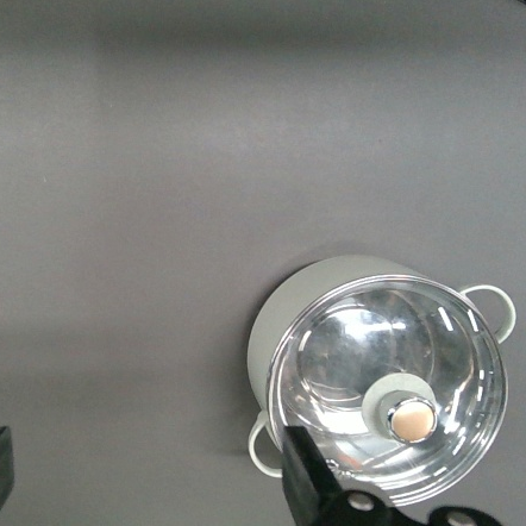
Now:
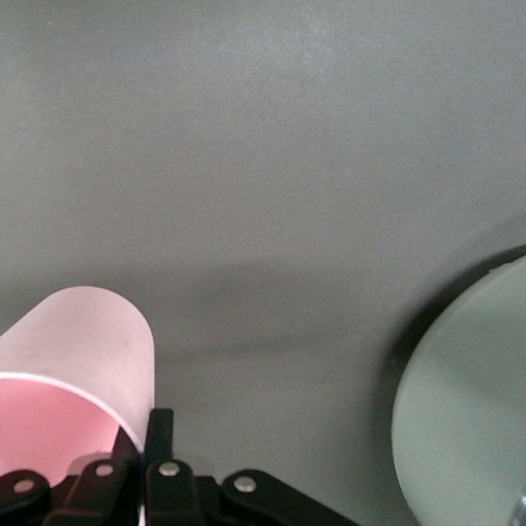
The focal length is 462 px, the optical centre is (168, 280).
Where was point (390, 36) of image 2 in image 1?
[270, 145]
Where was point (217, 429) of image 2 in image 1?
[154, 335]
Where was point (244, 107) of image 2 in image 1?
[196, 164]
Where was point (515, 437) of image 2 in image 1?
[282, 327]
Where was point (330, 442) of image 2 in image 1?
[215, 353]
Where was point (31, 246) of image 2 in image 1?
[74, 214]
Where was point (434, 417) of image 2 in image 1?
[262, 331]
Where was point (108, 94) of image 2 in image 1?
[130, 145]
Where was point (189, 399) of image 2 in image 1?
[142, 314]
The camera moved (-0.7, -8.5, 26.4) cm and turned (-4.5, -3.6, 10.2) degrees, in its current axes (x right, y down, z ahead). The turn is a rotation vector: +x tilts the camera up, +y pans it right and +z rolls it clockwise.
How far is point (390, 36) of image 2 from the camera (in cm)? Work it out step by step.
Match in image 1: (270, 145)
Lens distortion: small
With the camera's turn undone = (270, 145) rotated by (4.5, 3.6, -10.2) degrees = (274, 83)
Shift in x = 274 - 390 = -116 px
Pixels from centre = 274 - 168 = 106 px
Depth = (focal length * move right - pixels from centre * move ahead) / shift = (462 * (-0.7) - 106 * 26.4) / (-116) = (-323.4 - 2798.4) / (-116) = -3121.8 / (-116) = 26.9 cm
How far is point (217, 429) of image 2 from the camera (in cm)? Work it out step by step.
Match in image 1: (154, 335)
Lens distortion: small
With the camera's turn undone = (154, 335) rotated by (4.5, 3.6, -10.2) degrees = (190, 298)
Shift in y = 298 - 429 = -131 px
Pixels from centre = 298 - 280 = 18 px
Depth = (focal length * move down - pixels from centre * move ahead) / shift = (462 * (-8.5) - 18 * 26.4) / (-131) = (-3927 - 475.2) / (-131) = -4402.2 / (-131) = 33.6 cm
